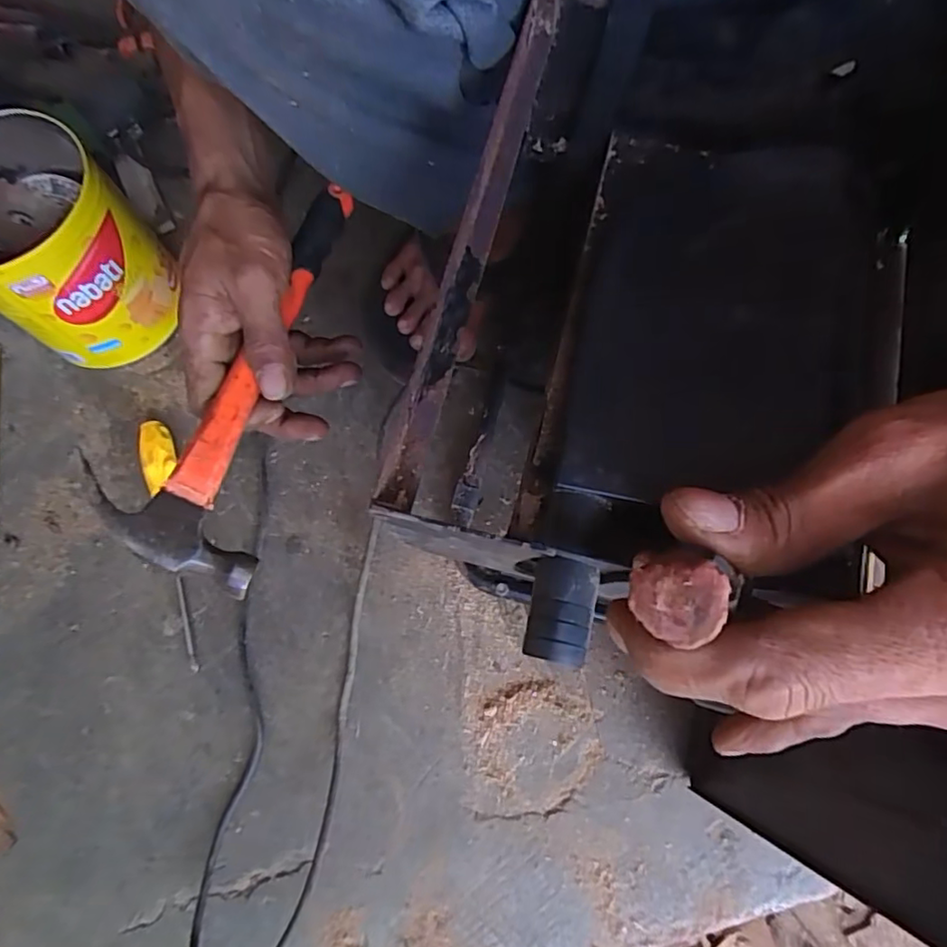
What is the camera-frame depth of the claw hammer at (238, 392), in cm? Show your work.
Edges: (332, 185), (223, 586)
Actual size across the view: about 23.5 cm
Size in pixels = sqrt((332 - 223)^2 + (586 - 185)^2) = 416 px
Focal length: about 590 px
Depth = focal length * actual size / size in pixels = 590 * 23.5 / 416 = 33.3 cm
